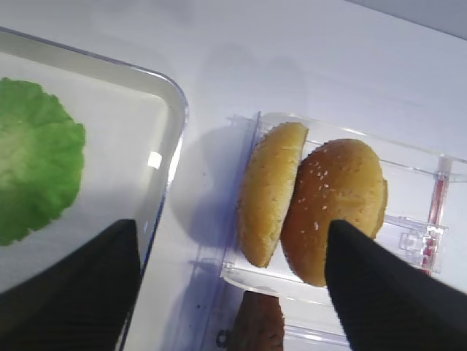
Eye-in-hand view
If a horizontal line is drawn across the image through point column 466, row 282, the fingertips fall above it.
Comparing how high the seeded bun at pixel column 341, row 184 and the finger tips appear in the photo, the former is higher.
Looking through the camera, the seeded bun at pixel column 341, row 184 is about 20 centimeters away.
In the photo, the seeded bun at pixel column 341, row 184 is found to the right of the gripper.
